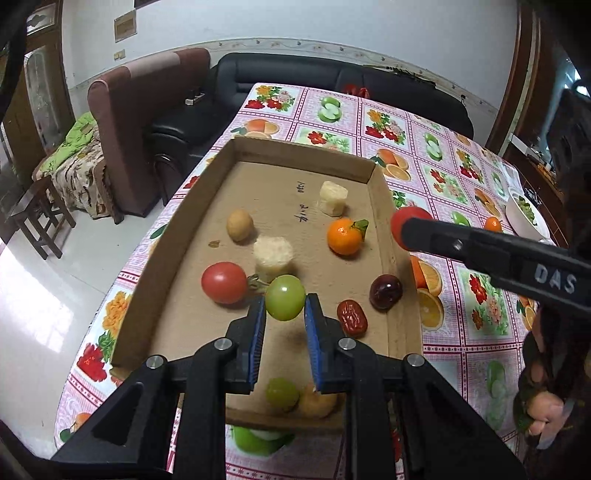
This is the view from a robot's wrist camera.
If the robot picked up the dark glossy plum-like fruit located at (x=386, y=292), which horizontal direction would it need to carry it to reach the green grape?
left
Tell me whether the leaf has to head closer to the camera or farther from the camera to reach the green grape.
closer
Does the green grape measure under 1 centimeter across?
nope
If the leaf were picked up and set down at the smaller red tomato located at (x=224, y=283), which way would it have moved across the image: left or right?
left
